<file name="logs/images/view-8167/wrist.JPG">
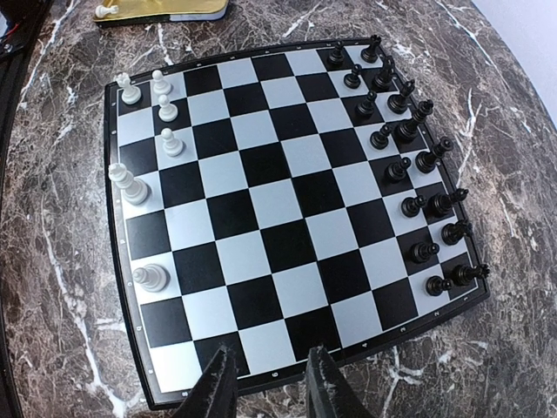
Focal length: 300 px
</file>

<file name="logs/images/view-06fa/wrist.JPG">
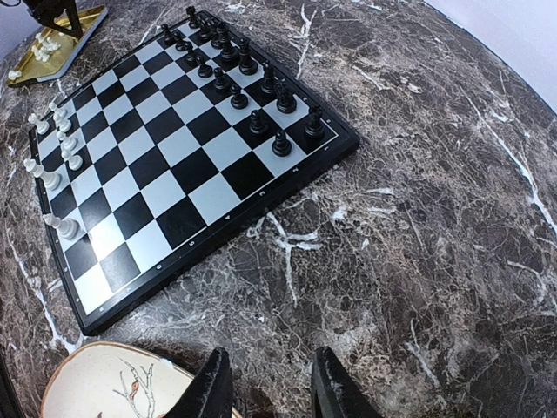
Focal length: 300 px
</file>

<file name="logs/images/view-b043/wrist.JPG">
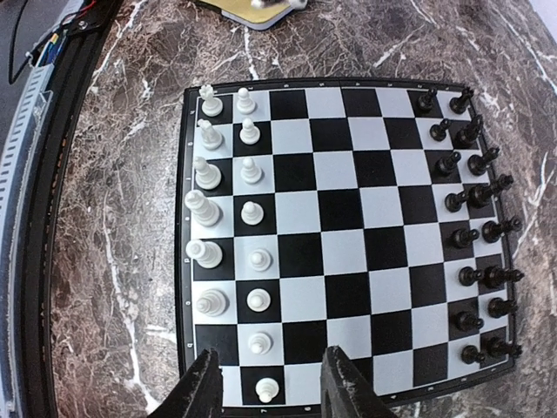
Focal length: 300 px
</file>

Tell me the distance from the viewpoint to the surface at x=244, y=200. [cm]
22.2
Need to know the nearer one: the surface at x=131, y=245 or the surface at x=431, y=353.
surface at x=431, y=353
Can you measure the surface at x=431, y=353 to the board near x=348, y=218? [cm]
12.5
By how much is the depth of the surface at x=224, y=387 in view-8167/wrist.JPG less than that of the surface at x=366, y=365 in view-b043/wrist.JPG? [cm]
11.3
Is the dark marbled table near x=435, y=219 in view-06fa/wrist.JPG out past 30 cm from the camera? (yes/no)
no
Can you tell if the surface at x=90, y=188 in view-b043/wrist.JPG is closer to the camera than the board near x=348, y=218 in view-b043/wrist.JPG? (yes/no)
no
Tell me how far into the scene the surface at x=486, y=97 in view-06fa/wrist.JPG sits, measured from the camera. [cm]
25.8
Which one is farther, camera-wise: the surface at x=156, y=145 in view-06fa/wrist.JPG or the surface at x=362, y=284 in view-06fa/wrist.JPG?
surface at x=156, y=145 in view-06fa/wrist.JPG
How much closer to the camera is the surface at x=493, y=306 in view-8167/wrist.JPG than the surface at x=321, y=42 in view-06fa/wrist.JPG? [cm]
9.0
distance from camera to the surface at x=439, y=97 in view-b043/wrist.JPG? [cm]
24.0
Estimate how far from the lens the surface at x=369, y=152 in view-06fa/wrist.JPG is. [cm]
24.7
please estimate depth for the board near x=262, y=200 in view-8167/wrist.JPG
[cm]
21.2
